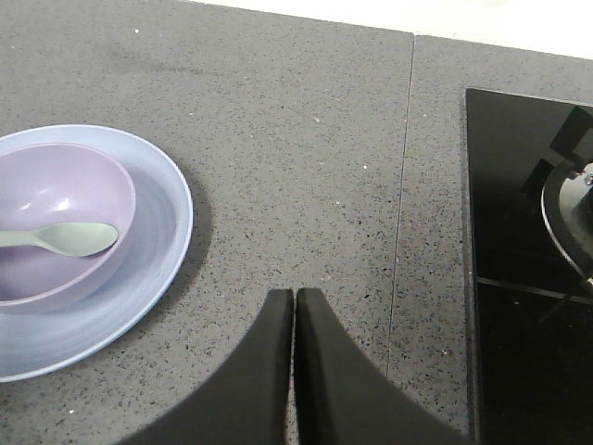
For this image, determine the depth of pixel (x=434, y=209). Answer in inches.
16.0
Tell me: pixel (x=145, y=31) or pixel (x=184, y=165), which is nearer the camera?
pixel (x=184, y=165)
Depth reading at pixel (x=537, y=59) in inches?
22.1
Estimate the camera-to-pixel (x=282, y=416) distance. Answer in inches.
2.6
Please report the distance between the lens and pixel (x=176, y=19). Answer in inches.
23.3
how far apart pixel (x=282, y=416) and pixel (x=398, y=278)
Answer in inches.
12.0
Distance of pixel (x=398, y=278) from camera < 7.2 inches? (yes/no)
no
